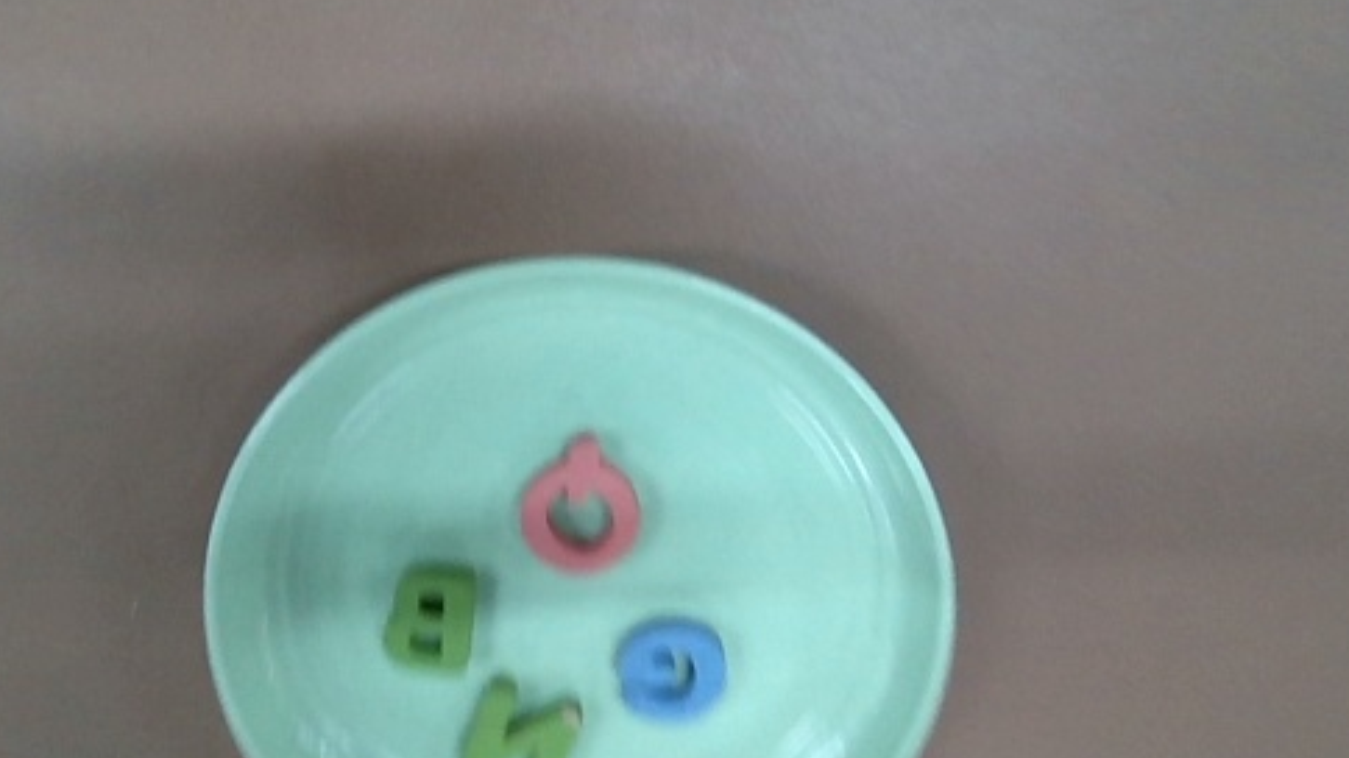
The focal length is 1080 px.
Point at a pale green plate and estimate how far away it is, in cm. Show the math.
Position in the image: (815, 489)
Endpoints: (204, 603), (954, 603)
Apparent span = 954 - 204 = 750 px
Physical span ≈ 19.8 cm
Depth = focal length * physical span / apparent span = 1080 * 19.8 / 750 = 28.5 cm
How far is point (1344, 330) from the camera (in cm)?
28.7
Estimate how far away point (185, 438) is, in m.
0.29
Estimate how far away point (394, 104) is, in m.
0.27
